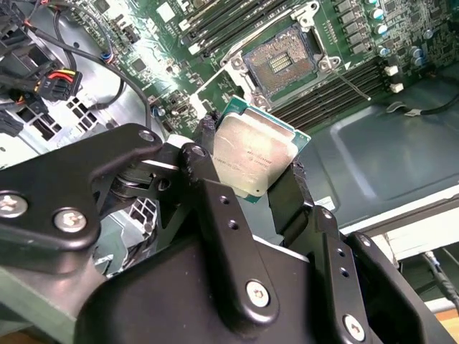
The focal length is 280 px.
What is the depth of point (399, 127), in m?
0.264
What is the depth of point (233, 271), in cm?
6.4
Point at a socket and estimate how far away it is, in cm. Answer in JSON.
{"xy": [279, 60], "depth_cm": 27.7}
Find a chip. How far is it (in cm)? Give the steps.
Position in the image: (254, 154)
Edges: (214, 132), (283, 171)
Apparent size = √((283 − 214)² + (171 − 132)²) = 79 px
Real size ≈ 4.2 cm
Depth = focal length × real size / apparent size = 280 × 4.2 / 79 = 14.9 cm
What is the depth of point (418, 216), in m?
0.192
